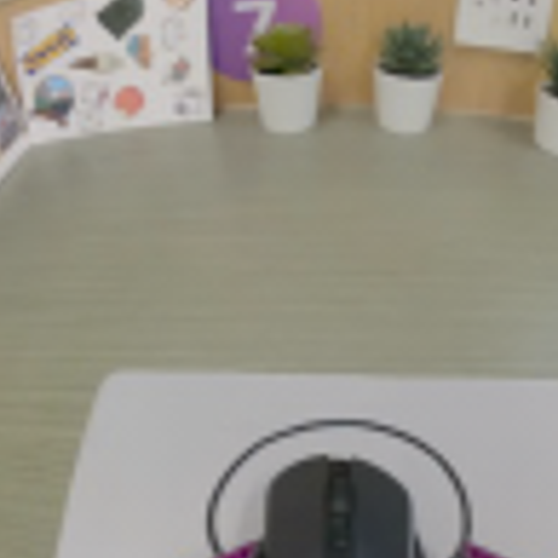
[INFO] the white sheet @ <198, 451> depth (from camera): 8.8in
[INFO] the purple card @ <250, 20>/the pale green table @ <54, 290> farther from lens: The purple card
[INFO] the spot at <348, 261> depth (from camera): 12.1in
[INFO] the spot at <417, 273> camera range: 11.6in
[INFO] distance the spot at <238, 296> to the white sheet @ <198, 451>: 3.9in
